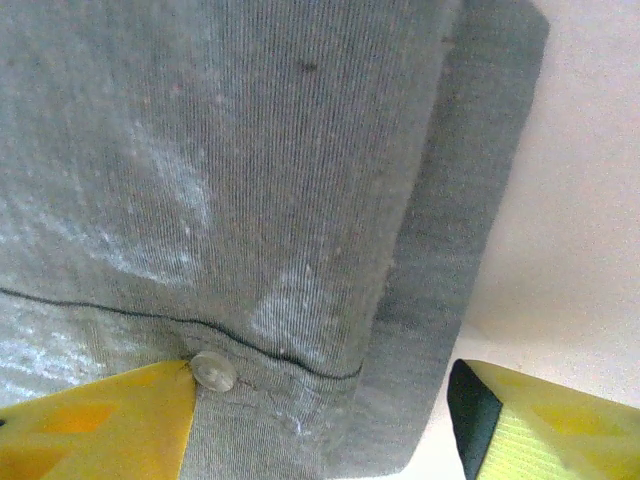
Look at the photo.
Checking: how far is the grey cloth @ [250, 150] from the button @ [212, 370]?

5.4 centimetres

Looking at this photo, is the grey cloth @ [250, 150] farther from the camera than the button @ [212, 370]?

no

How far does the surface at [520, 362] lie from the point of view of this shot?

9.9 centimetres

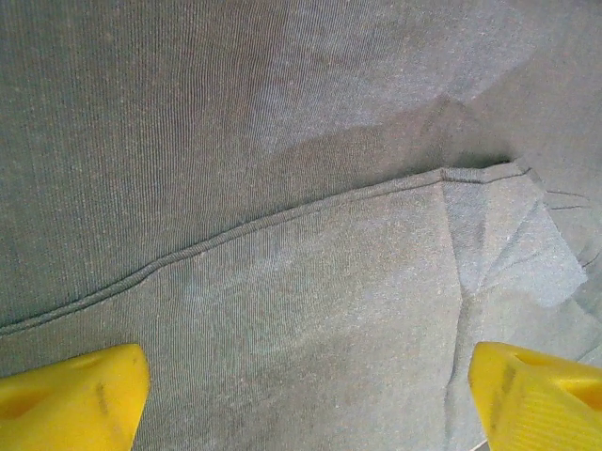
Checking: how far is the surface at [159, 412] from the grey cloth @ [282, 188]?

6.9 centimetres

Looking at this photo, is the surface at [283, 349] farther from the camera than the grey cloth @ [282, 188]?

yes

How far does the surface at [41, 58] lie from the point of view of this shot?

6.1 centimetres

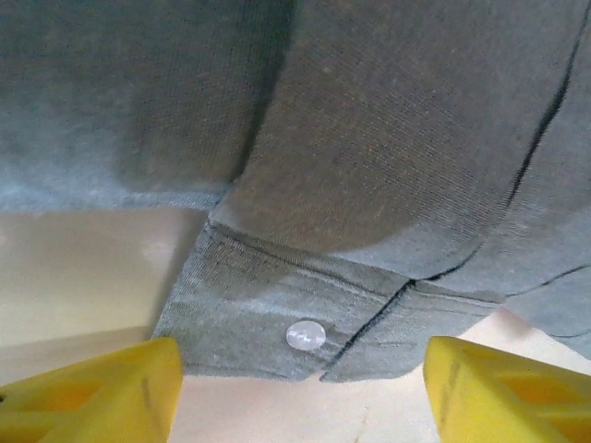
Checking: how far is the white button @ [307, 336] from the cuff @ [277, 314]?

1.5 centimetres

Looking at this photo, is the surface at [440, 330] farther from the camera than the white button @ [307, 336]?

yes

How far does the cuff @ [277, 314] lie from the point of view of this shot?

10.1 centimetres

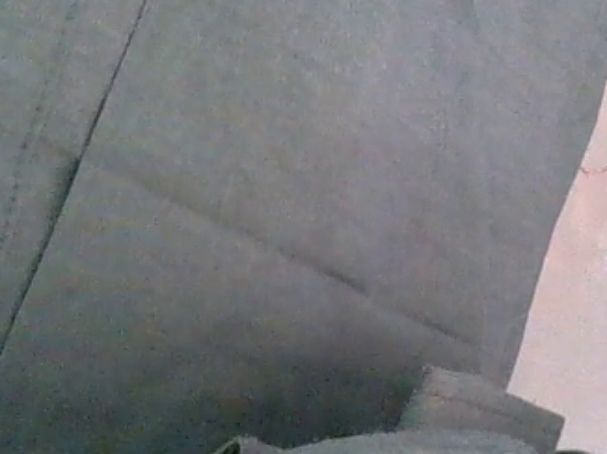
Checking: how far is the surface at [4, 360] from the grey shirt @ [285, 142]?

10.3 centimetres

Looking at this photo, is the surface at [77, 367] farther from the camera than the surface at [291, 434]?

no

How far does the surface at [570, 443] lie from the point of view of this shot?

38.7 centimetres

